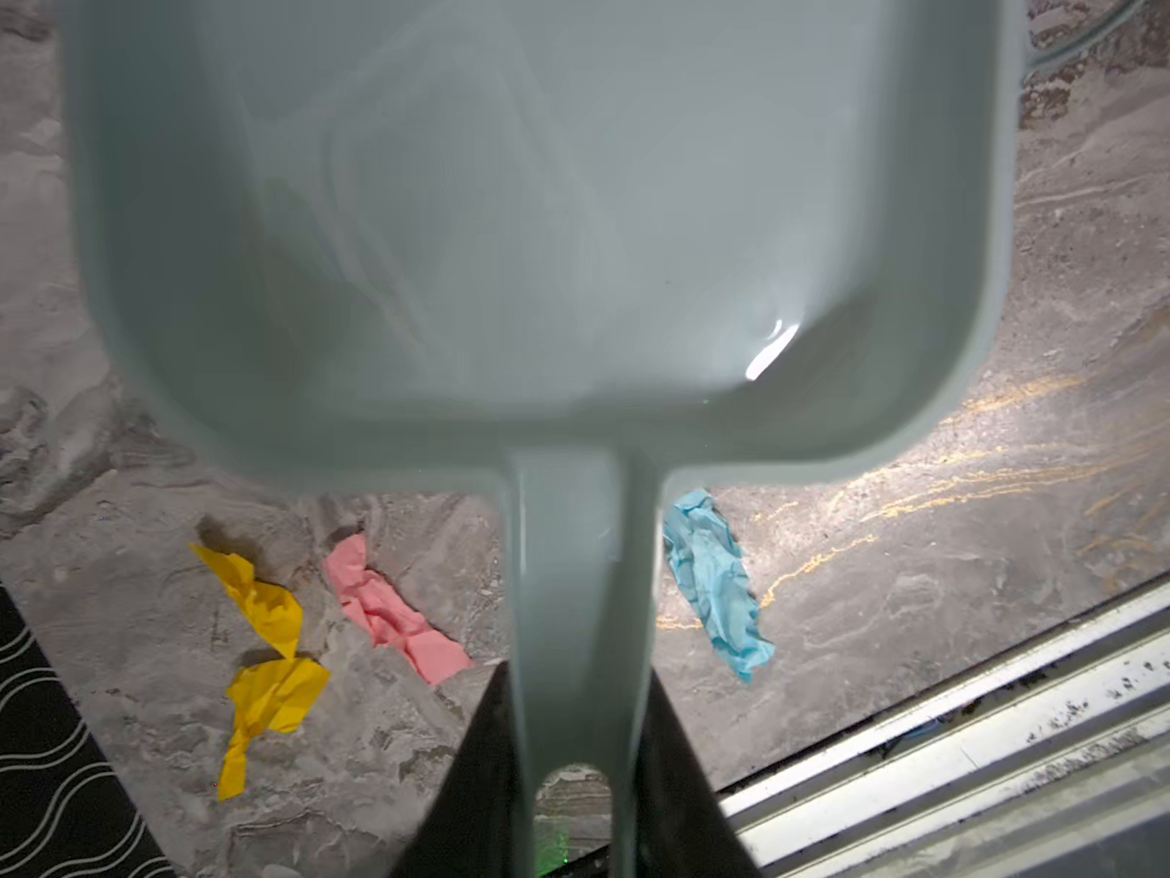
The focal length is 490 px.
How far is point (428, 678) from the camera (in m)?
0.28
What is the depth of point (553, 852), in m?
0.29
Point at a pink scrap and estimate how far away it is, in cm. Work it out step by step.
Position in the image: (370, 598)
Edges: (333, 550), (445, 678)
Span in the image = √((445 - 333)² + (678 - 550)²) = 170 px
Actual span ≈ 9.4 cm
Depth = focal length · actual span / span in the image = 490 · 9.4 / 170 = 27.1 cm
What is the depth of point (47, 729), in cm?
37.1
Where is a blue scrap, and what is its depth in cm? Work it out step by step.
Position in the image: (706, 556)
Edges: (690, 602), (746, 574)
Span in the image = √((746 - 690)² + (602 - 574)²) = 63 px
Actual span ≈ 3.1 cm
Depth = focal length · actual span / span in the image = 490 · 3.1 / 63 = 24.1 cm
